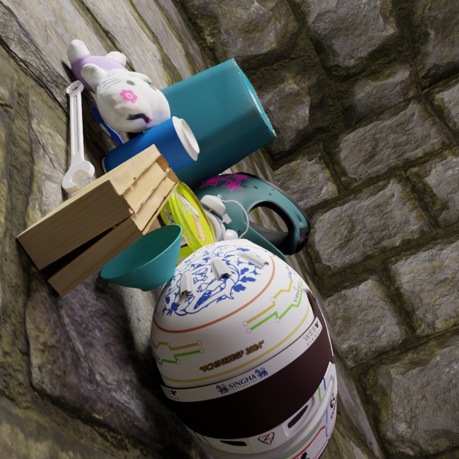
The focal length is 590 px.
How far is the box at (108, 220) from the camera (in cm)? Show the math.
Opposite edges: (36, 267), (172, 169)
Real span ≈ 20.6 cm
Apparent span = √((172 - 36)² + (267 - 169)²) = 168 px
Distance from the camera = focal length · real span / apparent span = 590 · 20.6 / 168 = 72.3 cm
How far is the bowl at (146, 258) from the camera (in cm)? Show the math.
Opposite edges: (108, 281), (180, 226)
Real span ≈ 11.8 cm
Apparent span = √((180 - 108)² + (281 - 226)²) = 91 px
Distance from the camera = focal length · real span / apparent span = 590 · 11.8 / 91 = 76.5 cm
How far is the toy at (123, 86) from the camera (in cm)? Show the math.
Opposite edges: (73, 39), (153, 127)
Real span ≈ 19.9 cm
Apparent span = √((153 - 73)² + (127 - 39)²) = 119 px
Distance from the camera = focal length · real span / apparent span = 590 · 19.9 / 119 = 98.7 cm
